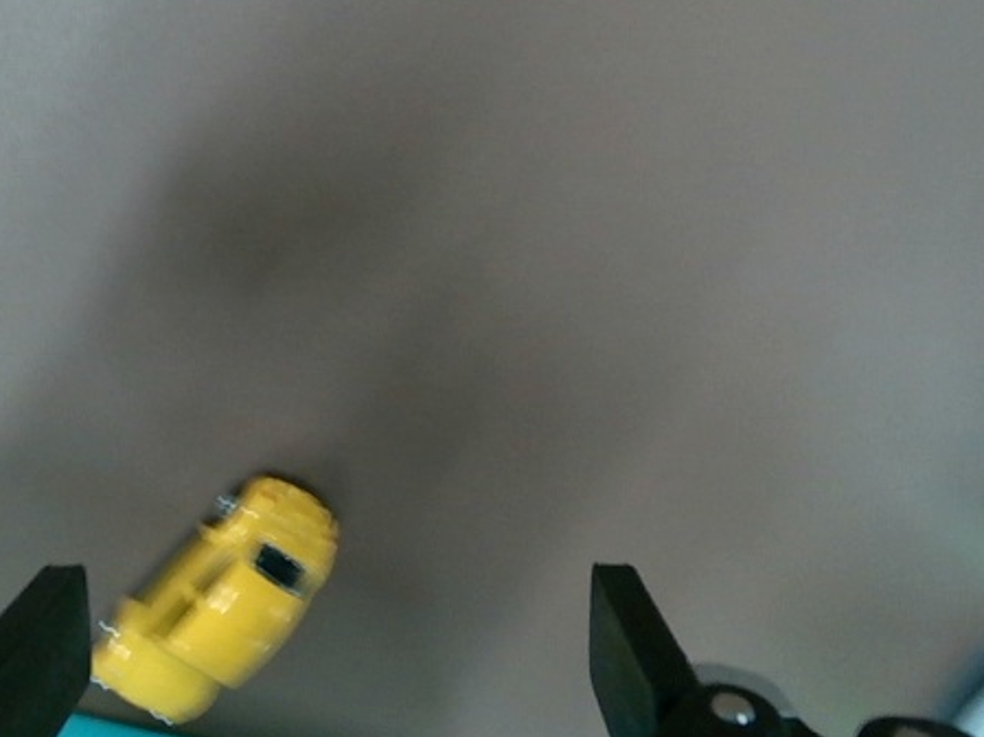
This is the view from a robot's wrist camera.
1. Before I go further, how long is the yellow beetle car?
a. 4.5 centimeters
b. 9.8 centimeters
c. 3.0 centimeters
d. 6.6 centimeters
b
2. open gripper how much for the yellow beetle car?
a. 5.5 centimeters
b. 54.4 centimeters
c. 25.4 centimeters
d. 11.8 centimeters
a
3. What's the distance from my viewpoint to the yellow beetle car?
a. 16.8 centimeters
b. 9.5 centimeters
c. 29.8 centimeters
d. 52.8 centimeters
c
